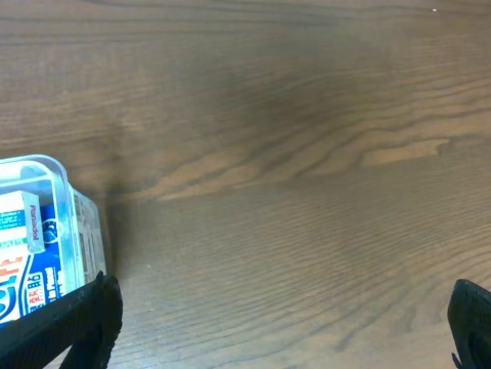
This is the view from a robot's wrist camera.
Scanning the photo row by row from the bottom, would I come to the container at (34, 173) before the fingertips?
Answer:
no
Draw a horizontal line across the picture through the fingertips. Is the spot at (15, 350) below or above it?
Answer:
below
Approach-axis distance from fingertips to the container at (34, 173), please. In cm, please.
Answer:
16.1 cm
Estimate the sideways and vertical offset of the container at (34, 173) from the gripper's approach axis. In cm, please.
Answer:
19.4 cm left / 2.8 cm down
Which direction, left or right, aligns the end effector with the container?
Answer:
left
